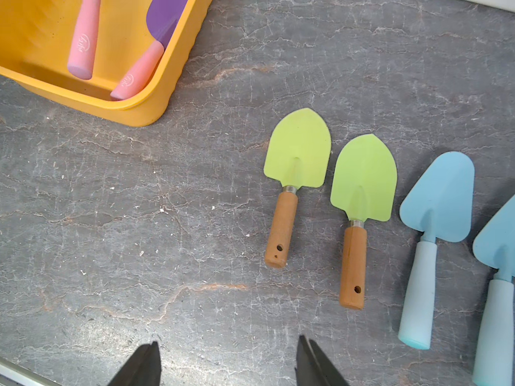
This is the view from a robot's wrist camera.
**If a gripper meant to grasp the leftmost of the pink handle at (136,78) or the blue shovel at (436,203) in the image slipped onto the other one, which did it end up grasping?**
The blue shovel

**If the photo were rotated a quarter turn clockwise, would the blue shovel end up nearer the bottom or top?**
Bottom

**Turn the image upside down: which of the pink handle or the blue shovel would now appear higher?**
The blue shovel

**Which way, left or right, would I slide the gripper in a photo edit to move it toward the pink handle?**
Left

